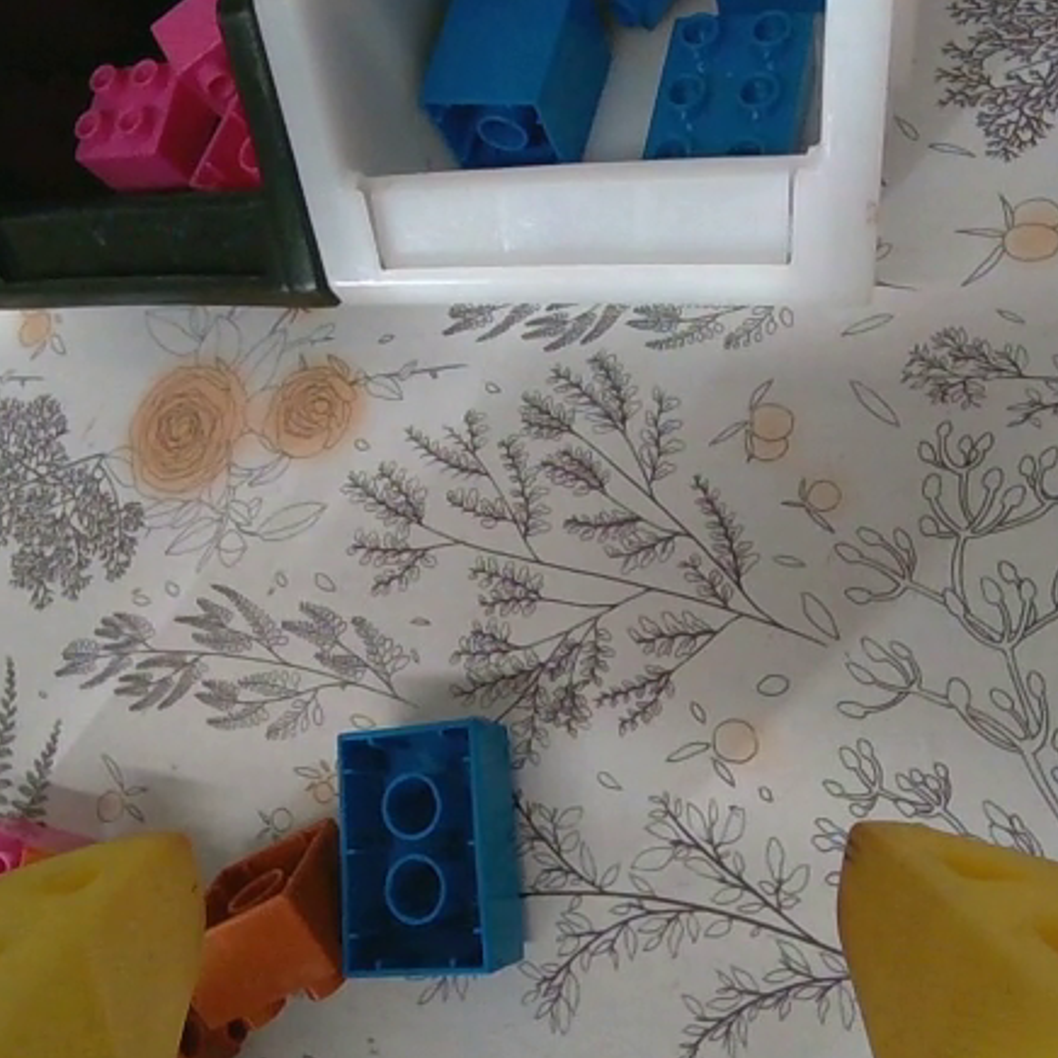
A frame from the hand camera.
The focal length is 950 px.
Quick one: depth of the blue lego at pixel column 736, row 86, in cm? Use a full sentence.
The blue lego at pixel column 736, row 86 lies at roughly 21.0 cm from the camera.

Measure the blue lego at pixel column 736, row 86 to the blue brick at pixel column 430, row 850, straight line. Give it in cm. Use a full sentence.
The real-world distance between the blue lego at pixel column 736, row 86 and the blue brick at pixel column 430, row 850 is approximately 17.7 cm.

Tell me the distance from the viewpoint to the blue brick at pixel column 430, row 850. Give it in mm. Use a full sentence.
From the viewpoint of this photo, the blue brick at pixel column 430, row 850 is 190 mm away.

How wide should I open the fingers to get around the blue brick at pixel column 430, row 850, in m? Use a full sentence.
The physical width of the blue brick at pixel column 430, row 850 comes out to 0.035 m.

